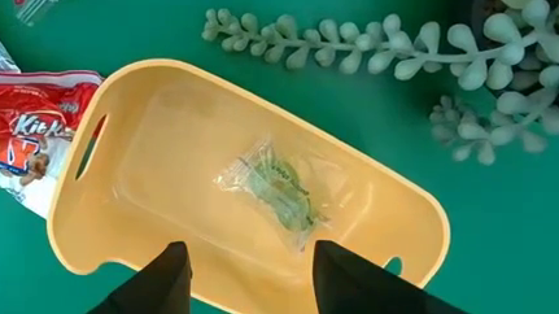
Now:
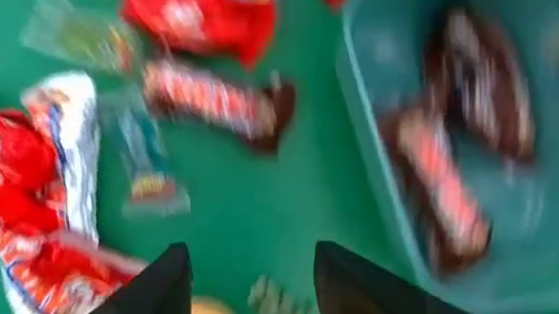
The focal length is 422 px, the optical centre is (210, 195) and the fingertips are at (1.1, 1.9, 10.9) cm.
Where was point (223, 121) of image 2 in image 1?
out of view
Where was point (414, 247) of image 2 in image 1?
out of view
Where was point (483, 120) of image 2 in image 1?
out of view
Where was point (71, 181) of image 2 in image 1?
out of view
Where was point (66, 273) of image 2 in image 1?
[6, 119]
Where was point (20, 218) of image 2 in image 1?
out of view
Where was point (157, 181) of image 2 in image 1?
out of view
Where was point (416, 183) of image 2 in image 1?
out of view
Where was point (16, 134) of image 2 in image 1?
out of view
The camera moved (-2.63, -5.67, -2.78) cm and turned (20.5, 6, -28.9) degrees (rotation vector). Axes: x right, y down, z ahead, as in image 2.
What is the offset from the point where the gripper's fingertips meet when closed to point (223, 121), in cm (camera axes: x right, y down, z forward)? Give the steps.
In image 1: out of view, so can't triangulate
Depth ≈ 22.0 cm
Right of the camera = (x − centre x) × depth / focal length = (223 − 210) × 22.0 / 422 = 0.7 cm
Down from the camera = (y − centre y) × depth / focal length = (121 − 195) × 22.0 / 422 = -3.9 cm
Offset = (right, down, depth) − fingertips = (0.7, -3.9, 22.0) − (1.1, 1.9, 10.9) = (-0.4, -5.8, 11.1) cm
If I closed now, would that point be between the fingertips? no
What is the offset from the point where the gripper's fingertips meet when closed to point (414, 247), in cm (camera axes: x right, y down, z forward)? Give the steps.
In image 1: out of view, so can't triangulate
Depth ≈ 22.1 cm
Right of the camera = (x − centre x) × depth / focal length = (414 − 210) × 22.1 / 422 = 10.7 cm
Down from the camera = (y − centre y) × depth / focal length = (247 − 195) × 22.1 / 422 = 2.7 cm
Offset = (right, down, depth) − fingertips = (10.7, 2.7, 22.1) − (1.1, 1.9, 10.9) = (9.6, 0.8, 11.2) cm
If I closed now, would that point be between the fingertips? no
